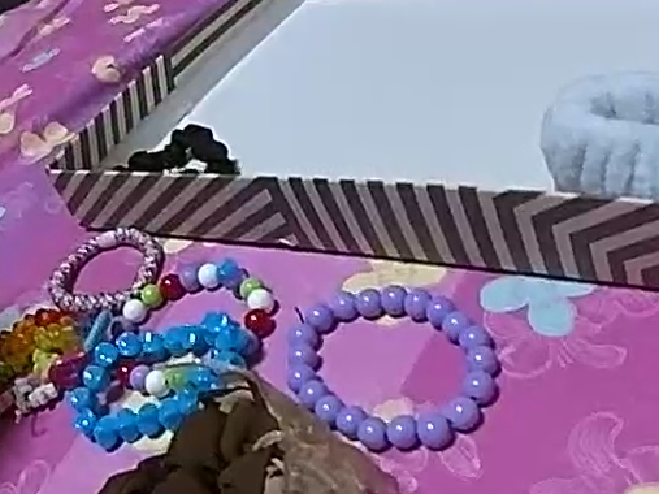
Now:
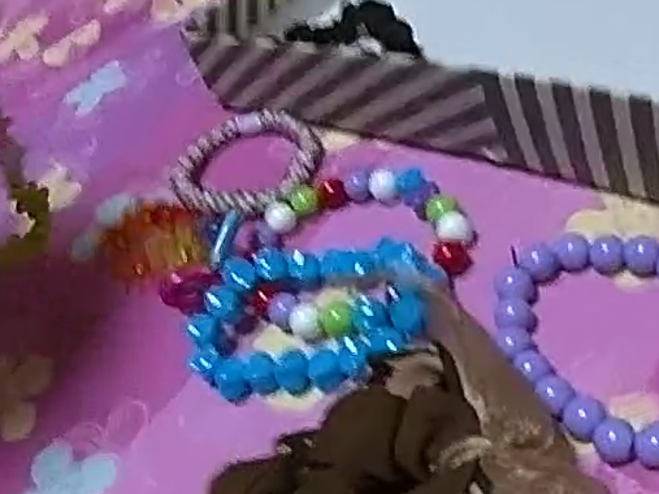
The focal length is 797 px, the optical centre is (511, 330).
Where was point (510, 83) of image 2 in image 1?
[286, 184]
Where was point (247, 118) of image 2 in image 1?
[104, 235]
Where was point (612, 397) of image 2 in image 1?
[374, 404]
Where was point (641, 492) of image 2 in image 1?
[397, 467]
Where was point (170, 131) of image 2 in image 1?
[45, 251]
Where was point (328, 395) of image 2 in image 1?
[173, 430]
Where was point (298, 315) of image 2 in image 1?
[151, 379]
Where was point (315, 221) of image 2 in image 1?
[160, 310]
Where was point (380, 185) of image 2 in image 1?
[206, 276]
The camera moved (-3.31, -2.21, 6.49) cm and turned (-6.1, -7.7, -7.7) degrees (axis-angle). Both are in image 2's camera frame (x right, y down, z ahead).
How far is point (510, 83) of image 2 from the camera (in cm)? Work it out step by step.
Match in image 1: (286, 184)
Lens distortion: too large to triangulate
Depth ≈ 20.3 cm
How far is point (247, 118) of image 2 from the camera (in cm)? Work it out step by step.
Match in image 1: (104, 235)
Lens distortion: too large to triangulate
Depth ≈ 28.3 cm
